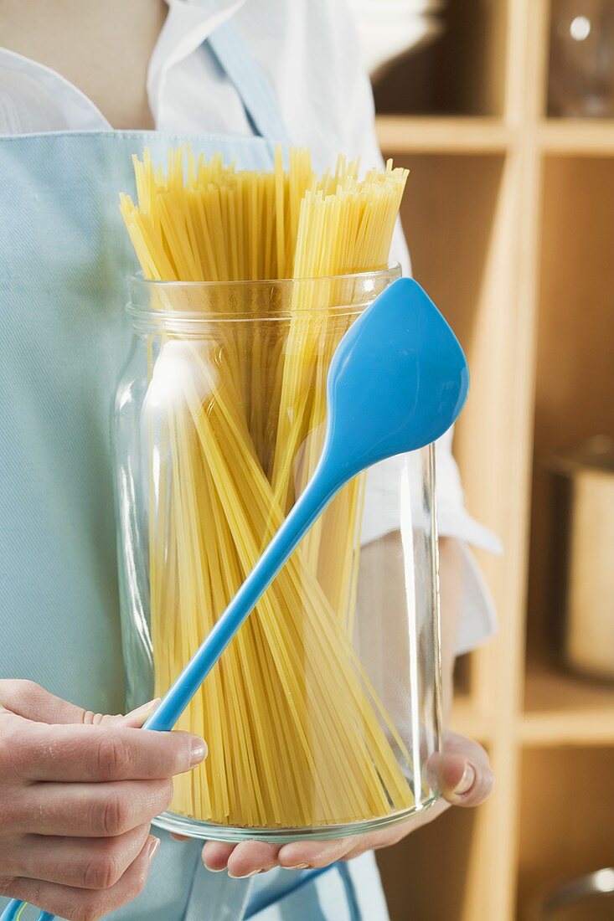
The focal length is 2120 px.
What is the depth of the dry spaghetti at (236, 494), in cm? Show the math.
Endpoints: (278, 152), (296, 827)
True size ≈ 25.3 cm
Apparent size = √((296 - 278)² + (827 - 152)²) = 675 px
Depth = focal length · true size / apparent size = 2120 · 25.3 / 675 = 79.5 cm
